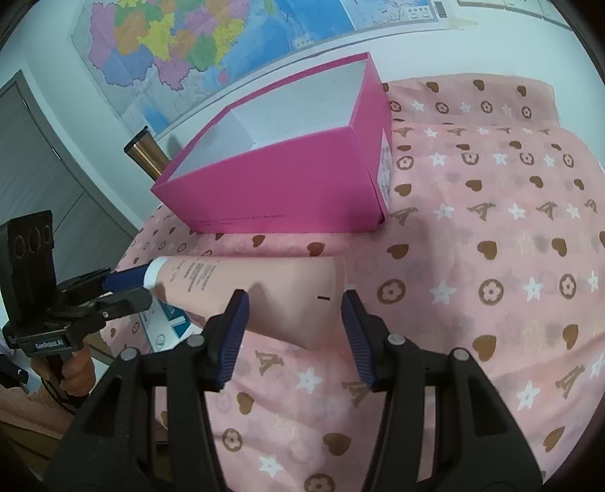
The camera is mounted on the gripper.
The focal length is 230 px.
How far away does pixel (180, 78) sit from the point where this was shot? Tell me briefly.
It's about 39.6 cm away.

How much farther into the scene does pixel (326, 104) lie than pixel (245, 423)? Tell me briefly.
It's 20.5 cm deeper.

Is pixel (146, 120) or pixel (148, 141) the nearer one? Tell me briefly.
pixel (148, 141)

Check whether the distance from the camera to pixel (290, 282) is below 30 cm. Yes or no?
Yes

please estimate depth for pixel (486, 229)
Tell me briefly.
Somewhere near 14.1 cm.

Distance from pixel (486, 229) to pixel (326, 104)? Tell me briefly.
Approximately 30.7 cm.

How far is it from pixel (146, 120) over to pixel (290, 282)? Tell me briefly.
I get 71.9 cm.

